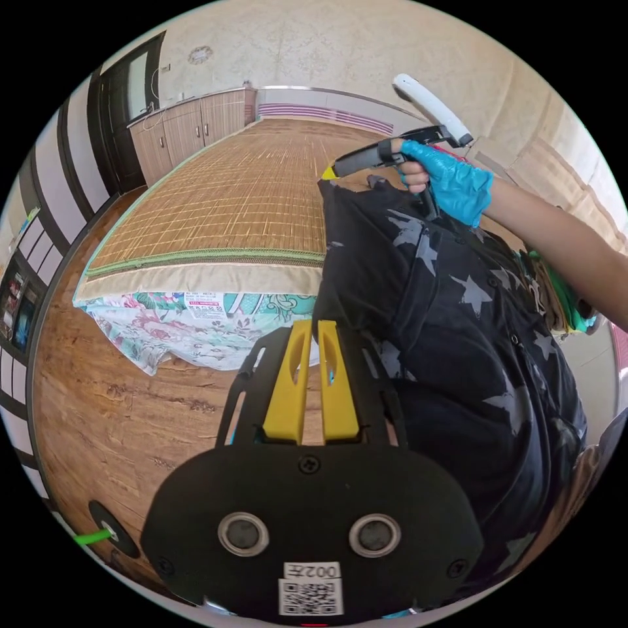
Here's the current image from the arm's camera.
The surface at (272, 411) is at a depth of 0.067 meters.
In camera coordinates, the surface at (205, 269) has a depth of 0.253 meters.
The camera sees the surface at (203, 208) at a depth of 0.328 meters.
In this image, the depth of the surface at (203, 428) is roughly 0.729 meters.
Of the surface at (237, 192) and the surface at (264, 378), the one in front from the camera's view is the surface at (264, 378).
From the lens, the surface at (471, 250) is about 0.346 meters away.
